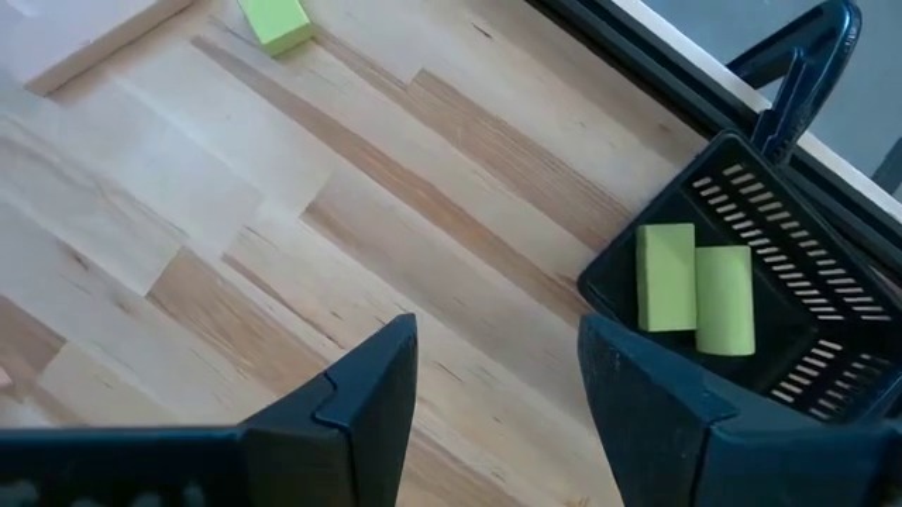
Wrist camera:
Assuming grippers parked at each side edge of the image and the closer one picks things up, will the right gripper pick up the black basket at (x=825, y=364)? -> yes
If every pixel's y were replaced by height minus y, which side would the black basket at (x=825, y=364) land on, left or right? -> right
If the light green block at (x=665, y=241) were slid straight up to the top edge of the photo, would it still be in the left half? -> no
